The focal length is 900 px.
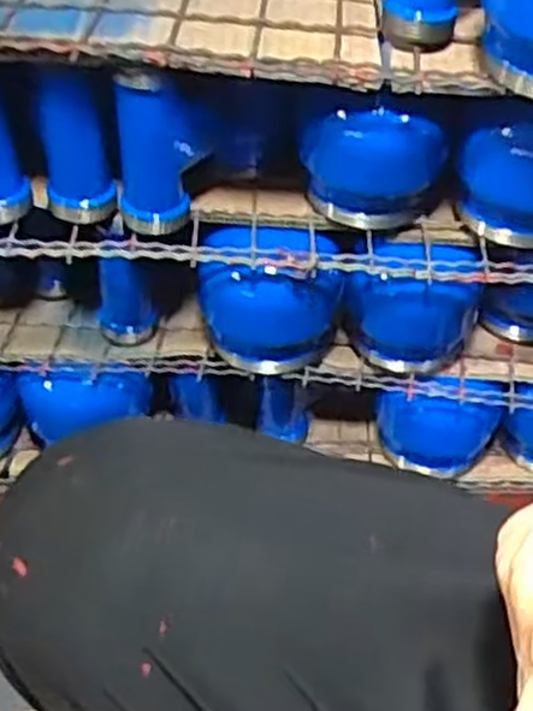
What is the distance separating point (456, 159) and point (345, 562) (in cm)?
30.5

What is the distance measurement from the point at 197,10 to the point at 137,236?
0.134 meters

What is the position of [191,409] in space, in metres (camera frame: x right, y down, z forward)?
(-0.058, 0.043, 0.728)

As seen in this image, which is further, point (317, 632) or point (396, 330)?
point (396, 330)

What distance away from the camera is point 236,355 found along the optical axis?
24.15 inches

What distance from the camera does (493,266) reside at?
54.6cm

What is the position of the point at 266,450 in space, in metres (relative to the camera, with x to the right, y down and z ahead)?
(0.000, 0.037, 0.348)

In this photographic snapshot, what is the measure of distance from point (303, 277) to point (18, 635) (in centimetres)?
29.0

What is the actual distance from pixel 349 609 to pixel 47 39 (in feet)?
1.057

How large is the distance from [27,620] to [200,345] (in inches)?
13.41

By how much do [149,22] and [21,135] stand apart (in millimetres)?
120

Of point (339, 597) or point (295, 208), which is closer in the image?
point (339, 597)

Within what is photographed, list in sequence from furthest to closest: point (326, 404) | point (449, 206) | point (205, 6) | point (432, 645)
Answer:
point (326, 404)
point (449, 206)
point (205, 6)
point (432, 645)

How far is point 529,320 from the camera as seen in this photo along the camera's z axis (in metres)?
0.645

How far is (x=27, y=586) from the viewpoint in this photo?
318mm

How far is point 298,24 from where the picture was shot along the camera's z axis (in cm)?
50.8

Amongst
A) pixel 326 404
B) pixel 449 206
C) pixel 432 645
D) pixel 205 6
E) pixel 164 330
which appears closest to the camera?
pixel 432 645

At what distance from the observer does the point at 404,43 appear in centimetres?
48.9

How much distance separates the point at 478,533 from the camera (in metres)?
0.334

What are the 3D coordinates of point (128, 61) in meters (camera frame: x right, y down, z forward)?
(-0.070, -0.149, 0.468)

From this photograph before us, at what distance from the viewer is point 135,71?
0.472 m

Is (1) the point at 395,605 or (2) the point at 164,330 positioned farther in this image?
(2) the point at 164,330

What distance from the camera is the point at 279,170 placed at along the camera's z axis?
1.923 feet
